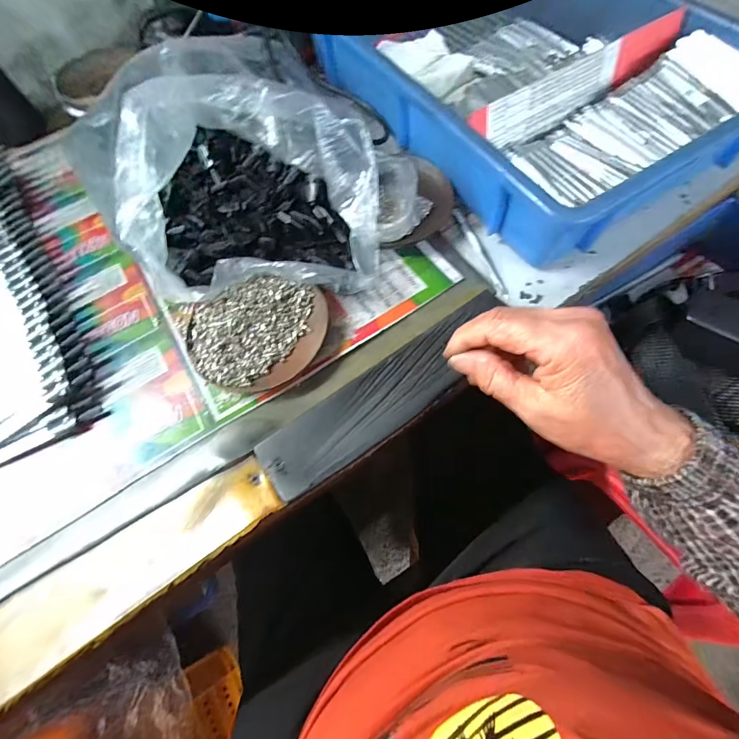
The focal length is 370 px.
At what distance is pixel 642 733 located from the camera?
16.8 cm

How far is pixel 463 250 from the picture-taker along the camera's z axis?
1.140 ft

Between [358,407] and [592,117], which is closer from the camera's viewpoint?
[358,407]

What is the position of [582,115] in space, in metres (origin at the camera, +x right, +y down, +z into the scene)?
(0.200, -0.239, 0.352)

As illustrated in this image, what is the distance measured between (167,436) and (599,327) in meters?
0.30

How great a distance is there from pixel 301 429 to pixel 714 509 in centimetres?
24.2

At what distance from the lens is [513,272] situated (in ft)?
1.09

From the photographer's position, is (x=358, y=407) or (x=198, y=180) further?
(x=198, y=180)

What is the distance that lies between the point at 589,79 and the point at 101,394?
0.51 meters

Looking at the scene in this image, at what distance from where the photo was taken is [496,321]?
20.2 centimetres

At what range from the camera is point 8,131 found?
1.460 feet

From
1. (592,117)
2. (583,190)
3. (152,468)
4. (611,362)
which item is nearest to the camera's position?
(611,362)

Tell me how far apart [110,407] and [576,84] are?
495 millimetres

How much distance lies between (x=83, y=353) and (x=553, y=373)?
13.96 inches

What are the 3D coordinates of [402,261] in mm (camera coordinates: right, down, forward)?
(30, -99, 342)

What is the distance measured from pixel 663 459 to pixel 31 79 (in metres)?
0.74

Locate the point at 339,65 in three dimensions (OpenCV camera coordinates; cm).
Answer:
(-3.4, -34.0, 41.8)

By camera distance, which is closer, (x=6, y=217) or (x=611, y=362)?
(x=611, y=362)

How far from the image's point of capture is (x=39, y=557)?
259 mm

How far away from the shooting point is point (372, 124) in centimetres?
41.1

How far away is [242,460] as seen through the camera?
273mm

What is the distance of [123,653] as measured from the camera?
479 mm

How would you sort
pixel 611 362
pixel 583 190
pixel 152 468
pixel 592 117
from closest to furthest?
pixel 611 362
pixel 152 468
pixel 583 190
pixel 592 117
